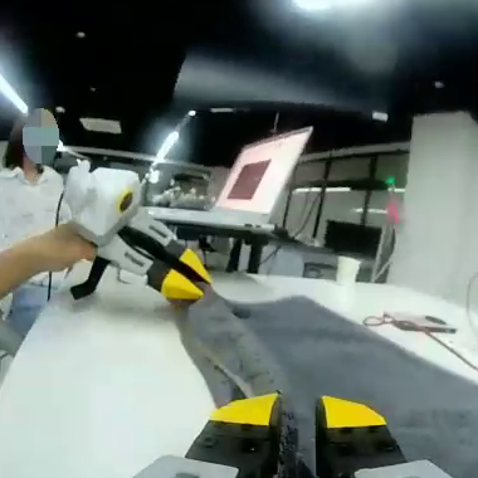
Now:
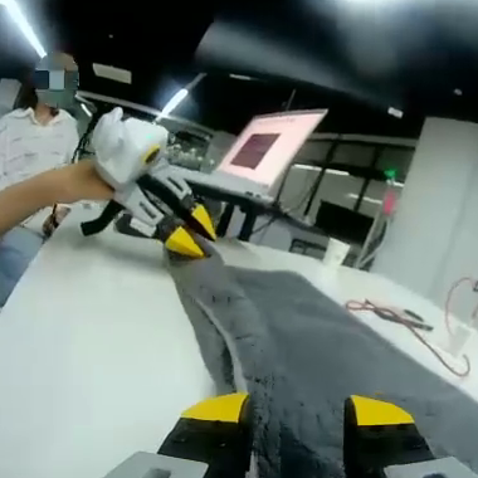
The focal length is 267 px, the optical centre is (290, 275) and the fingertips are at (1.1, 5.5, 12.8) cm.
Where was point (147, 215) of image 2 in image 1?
[136, 265]
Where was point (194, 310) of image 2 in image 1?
[200, 351]
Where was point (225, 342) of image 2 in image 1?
[235, 382]
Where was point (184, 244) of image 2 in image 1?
[181, 288]
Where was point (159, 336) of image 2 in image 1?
[164, 383]
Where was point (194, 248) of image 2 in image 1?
[193, 290]
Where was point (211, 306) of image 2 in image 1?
[217, 345]
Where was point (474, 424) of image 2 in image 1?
out of view
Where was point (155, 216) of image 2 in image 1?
[144, 265]
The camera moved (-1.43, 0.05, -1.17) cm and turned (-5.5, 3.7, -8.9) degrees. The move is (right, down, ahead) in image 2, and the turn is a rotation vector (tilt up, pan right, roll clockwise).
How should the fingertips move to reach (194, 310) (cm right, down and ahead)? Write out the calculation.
Match in image 1: (200, 351)
Lens distortion: too large to triangulate
Depth ≈ 24.3 cm
Right of the camera ≈ -9.2 cm
Down from the camera ≈ 3.3 cm
Offset = (right, down, depth) − fingertips = (-9.2, 3.3, 24.3) − (1.1, 5.5, 12.8) = (-10.3, -2.2, 11.5) cm
Between the fingers? no
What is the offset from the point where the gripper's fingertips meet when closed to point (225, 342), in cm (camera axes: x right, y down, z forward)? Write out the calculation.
Match in image 1: (235, 382)
Lens distortion: too large to triangulate
Depth ≈ 20.1 cm
Right of the camera ≈ -5.1 cm
Down from the camera ≈ 5.3 cm
Offset = (right, down, depth) − fingertips = (-5.1, 5.3, 20.1) − (1.1, 5.5, 12.8) = (-6.2, -0.2, 7.3) cm
Between the fingers? no
